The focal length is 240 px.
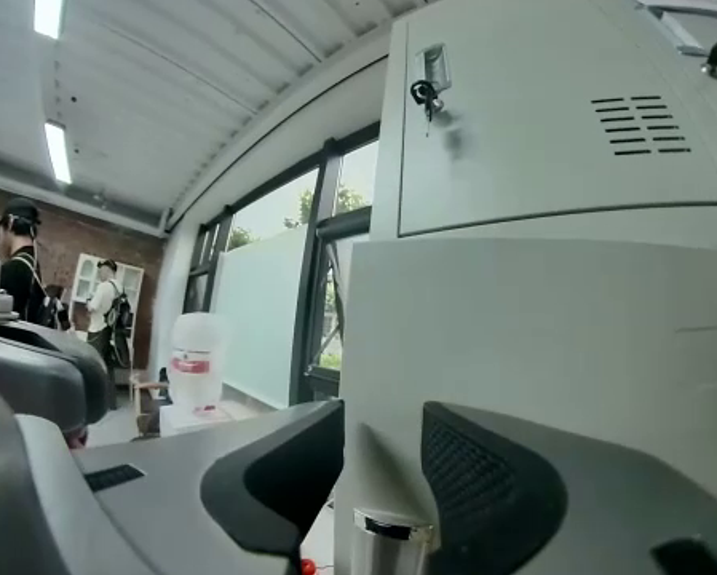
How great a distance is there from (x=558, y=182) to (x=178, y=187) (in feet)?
12.83

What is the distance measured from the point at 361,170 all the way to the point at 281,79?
2.993ft

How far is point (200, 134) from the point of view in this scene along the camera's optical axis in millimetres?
1867

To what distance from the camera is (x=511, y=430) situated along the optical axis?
6.1cm

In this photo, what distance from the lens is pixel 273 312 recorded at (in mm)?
1729

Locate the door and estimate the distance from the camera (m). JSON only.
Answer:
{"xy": [567, 334], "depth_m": 0.078}

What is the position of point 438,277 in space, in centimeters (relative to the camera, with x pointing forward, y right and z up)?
(10.8, 3.7, 0.5)

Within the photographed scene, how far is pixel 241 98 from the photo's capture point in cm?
149.4

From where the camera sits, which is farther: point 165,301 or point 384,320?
point 165,301

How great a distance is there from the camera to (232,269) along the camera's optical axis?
7.813 ft

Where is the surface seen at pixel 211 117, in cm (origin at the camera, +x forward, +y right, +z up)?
(166.9, -130.6, 144.4)

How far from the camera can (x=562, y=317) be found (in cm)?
8.0

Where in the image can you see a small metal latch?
(371, 574)

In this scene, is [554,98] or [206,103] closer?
[554,98]

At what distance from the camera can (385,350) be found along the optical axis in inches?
4.54

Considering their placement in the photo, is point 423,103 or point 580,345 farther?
point 423,103

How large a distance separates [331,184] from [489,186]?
151.4cm

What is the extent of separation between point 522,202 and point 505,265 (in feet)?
0.26

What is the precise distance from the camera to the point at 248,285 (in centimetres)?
207.2
